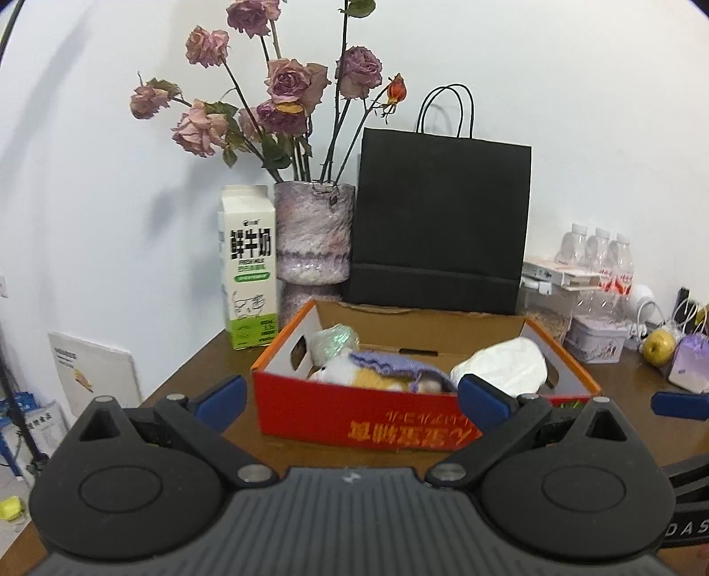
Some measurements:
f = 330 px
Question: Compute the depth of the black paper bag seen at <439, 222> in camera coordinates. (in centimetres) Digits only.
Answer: 45

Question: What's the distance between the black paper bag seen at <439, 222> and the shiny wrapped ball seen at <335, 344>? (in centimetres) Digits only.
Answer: 23

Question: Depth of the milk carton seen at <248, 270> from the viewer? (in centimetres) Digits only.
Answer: 44

